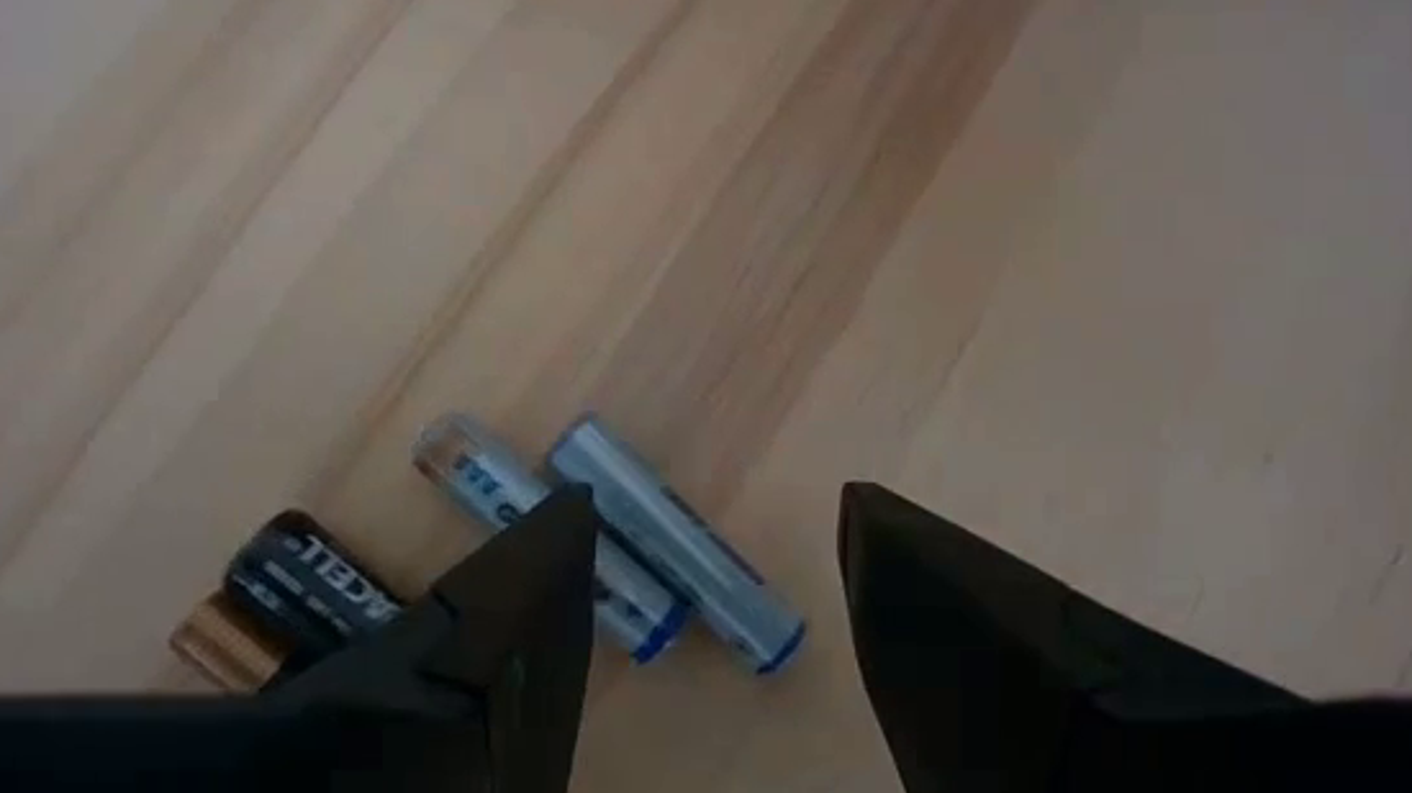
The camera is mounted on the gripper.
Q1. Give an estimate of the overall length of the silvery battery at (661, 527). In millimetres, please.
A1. 43 millimetres.

